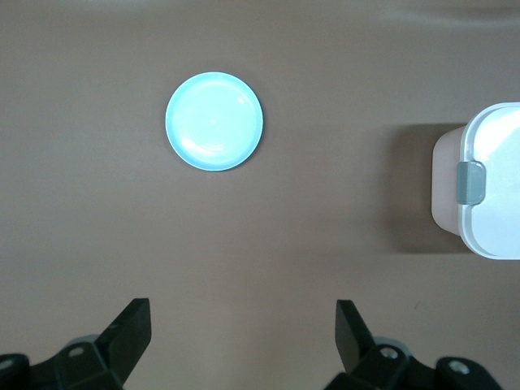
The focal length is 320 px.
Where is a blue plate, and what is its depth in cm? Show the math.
Position in the image: (214, 121)
Edges: (214, 71), (214, 171)
Apparent size = 171 - 71 = 100 px
True size ≈ 18.7 cm
Distance = focal length · true size / apparent size = 320 · 18.7 / 100 = 59.8 cm
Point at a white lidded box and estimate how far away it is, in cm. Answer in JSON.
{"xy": [486, 191], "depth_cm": 46.6}
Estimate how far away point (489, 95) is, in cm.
61.1
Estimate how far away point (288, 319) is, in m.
0.642
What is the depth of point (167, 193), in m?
0.624
